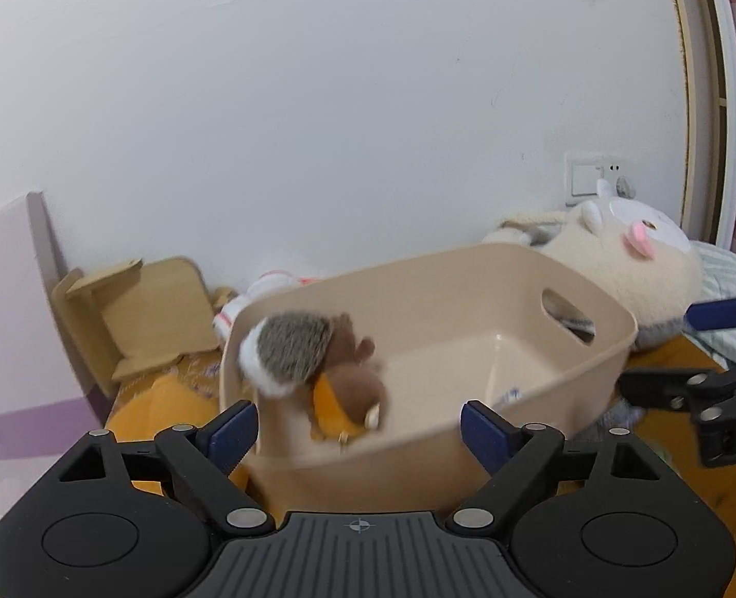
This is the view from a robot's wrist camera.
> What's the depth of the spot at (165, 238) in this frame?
485 mm
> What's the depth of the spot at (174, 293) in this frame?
453 mm
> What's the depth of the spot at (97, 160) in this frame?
409 mm
